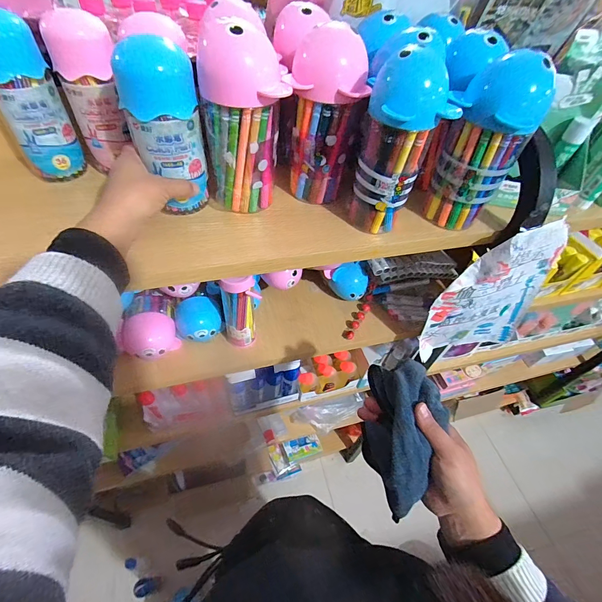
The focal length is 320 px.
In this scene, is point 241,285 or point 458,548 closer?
point 458,548

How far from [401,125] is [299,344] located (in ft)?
1.284

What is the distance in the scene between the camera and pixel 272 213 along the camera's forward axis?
1.486 ft

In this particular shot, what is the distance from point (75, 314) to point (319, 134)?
1.089 feet

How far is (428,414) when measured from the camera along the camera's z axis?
0.353 meters

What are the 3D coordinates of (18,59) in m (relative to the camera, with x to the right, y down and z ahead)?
(-0.318, -0.271, 0.363)

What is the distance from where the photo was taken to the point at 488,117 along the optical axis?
351 millimetres

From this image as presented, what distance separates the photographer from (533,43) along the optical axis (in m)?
0.586

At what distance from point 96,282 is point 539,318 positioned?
1.011m

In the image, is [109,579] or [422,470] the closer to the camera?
[422,470]

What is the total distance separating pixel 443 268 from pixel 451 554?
48.8 centimetres

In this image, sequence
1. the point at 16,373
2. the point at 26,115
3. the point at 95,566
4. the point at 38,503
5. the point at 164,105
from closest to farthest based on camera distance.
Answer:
the point at 38,503
the point at 16,373
the point at 164,105
the point at 26,115
the point at 95,566

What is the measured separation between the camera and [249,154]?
388mm

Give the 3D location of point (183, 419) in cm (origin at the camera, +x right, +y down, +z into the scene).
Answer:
(-26.4, 26.8, 73.0)

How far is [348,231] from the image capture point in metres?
0.442

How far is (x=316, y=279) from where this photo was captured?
0.705m

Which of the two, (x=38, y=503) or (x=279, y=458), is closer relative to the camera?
(x=38, y=503)

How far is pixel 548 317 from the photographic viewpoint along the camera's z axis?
0.890 m

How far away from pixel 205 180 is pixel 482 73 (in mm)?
349

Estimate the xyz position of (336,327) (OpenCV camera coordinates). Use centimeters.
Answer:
(7.0, 5.2, 63.7)

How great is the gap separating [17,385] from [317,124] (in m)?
0.390

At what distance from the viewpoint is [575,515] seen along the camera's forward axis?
4.536 ft

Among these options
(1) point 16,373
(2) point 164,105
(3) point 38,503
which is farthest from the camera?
(2) point 164,105
